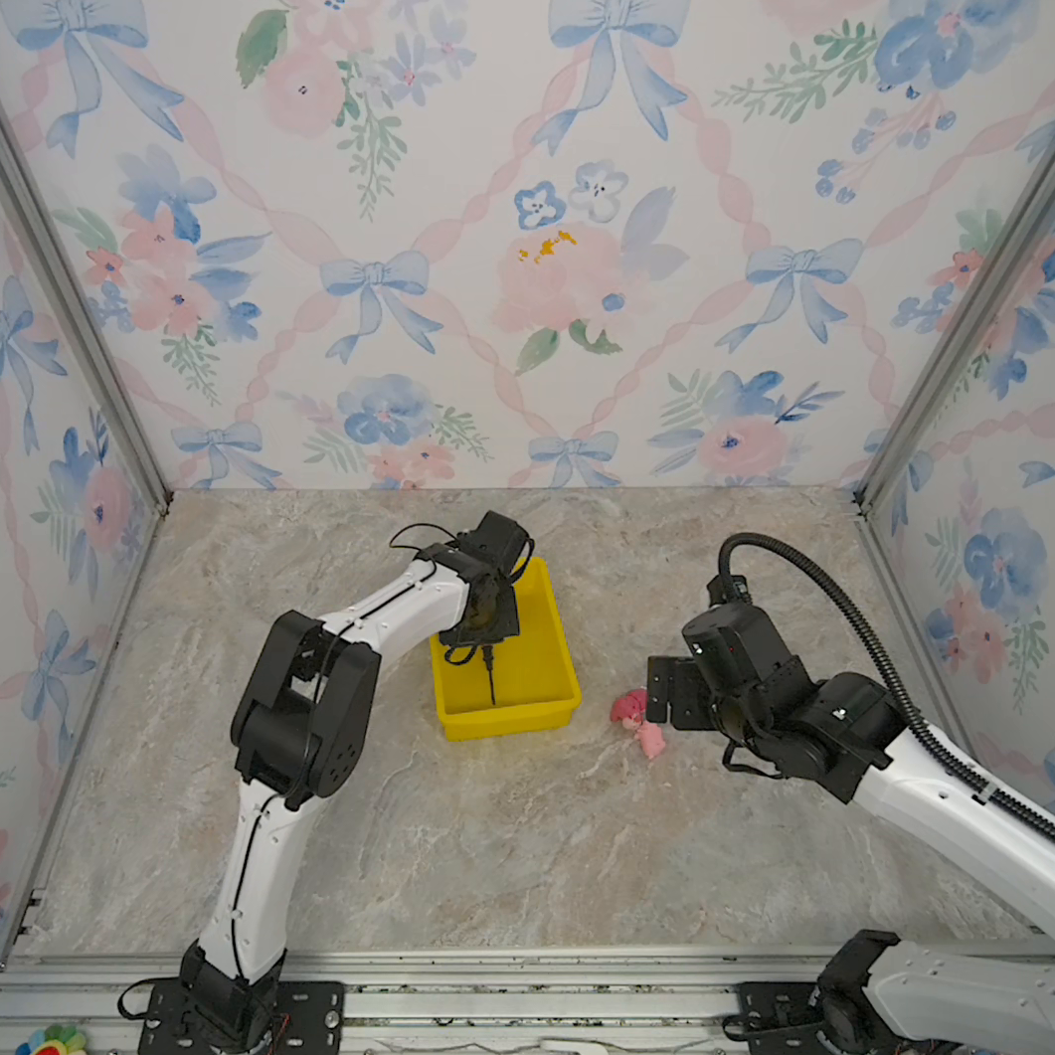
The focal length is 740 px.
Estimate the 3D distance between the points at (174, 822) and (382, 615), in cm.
45.9
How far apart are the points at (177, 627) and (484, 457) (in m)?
0.537
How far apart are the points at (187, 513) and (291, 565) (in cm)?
22.0
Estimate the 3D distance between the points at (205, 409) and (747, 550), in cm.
86.1
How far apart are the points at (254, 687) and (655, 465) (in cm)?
83.5
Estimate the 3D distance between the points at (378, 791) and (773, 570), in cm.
67.1
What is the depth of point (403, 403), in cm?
112.6
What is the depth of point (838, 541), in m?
1.167
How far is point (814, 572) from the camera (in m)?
0.534
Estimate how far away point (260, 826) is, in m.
0.603
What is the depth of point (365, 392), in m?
1.114
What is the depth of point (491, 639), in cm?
92.7
